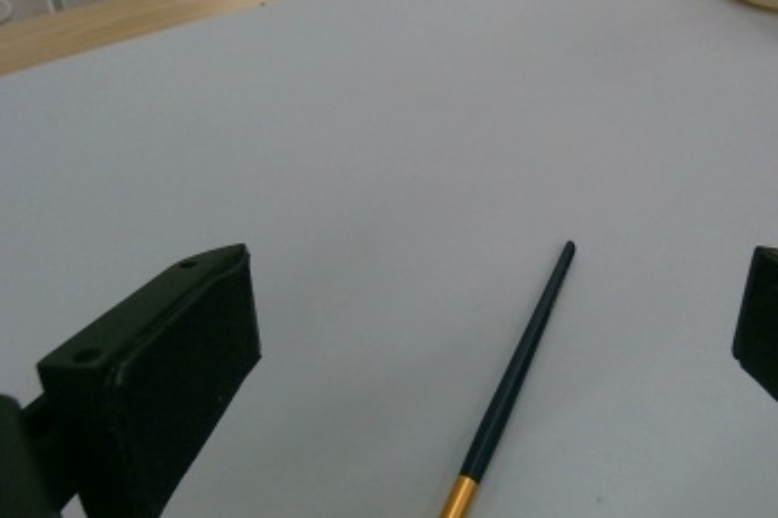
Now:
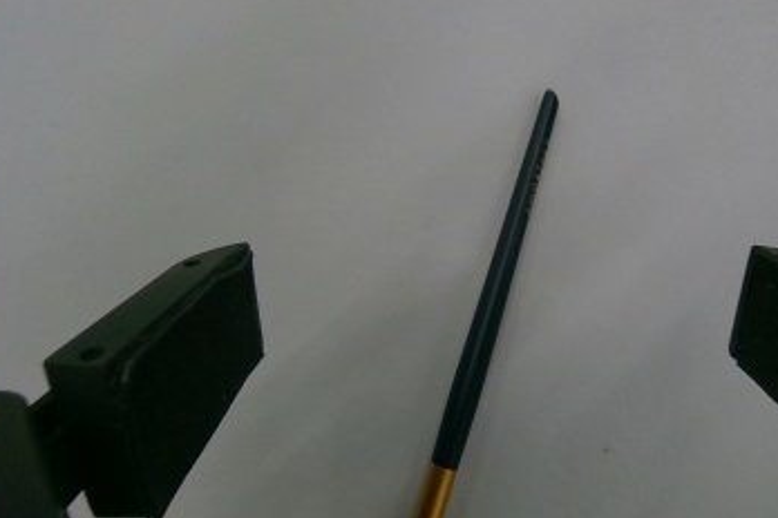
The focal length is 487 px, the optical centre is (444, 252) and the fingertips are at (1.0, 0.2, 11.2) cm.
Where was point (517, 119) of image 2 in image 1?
[542, 257]
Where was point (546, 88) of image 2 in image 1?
[567, 239]
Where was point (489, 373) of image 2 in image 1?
[514, 410]
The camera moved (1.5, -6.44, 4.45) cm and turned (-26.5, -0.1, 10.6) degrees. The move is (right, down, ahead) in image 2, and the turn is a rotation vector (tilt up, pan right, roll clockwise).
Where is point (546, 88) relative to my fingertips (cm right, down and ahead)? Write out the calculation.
Same point in image 1: (567, 239)
Lens distortion: small
Without the rotation = (567, 239) rotated by (26.5, 0.1, -10.6) degrees = (558, -34)
Disparity in y = -34 - 88 = -122 px
Pixels from centre = -34 - 252 = -286 px
Depth = (focal length * move down - pixels from centre * move ahead) / disparity = (487 * (-6.44) - (-286) * 4.45) / (-122) = (-3136.28 - (-1272.7)) / (-122) = -1863.58 / (-122) = 15.3 cm
Right of the camera = (x - centre x) * depth / focal length = (546 - 444) * 15.3 / 487 = 3.2 cm
Down from the camera = (y - centre y) * depth / focal length = (88 - 252) * 15.3 / 487 = -5.2 cm
Offset = (right, down, depth) - fingertips = (3.2, -5.2, 15.3) - (1.0, 0.2, 11.2) = (2.2, -5.4, 4.1) cm
Would the fingertips close on that exact spot? no
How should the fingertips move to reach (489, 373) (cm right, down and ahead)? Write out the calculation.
Same point in image 1: (514, 410)
Lens distortion: small
Without the rotation = (514, 410) rotated by (26.5, 0.1, -10.6) degrees = (519, 165)
Disparity in y = 165 - 373 = -208 px
Pixels from centre = 165 - 252 = -87 px
Depth = (focal length * move down - pixels from centre * move ahead) / disparity = (487 * (-6.44) - (-87) * 4.45) / (-208) = (-3136.28 - (-387.15)) / (-208) = -2749.13 / (-208) = 13.2 cm
Right of the camera = (x - centre x) * depth / focal length = (489 - 444) * 13.2 / 487 = 1.2 cm
Down from the camera = (y - centre y) * depth / focal length = (373 - 252) * 13.2 / 487 = 3.3 cm
Offset = (right, down, depth) - fingertips = (1.2, 3.3, 13.2) - (1.0, 0.2, 11.2) = (0.2, 3.1, 2.0) cm
Would the fingertips close on that exact spot? no
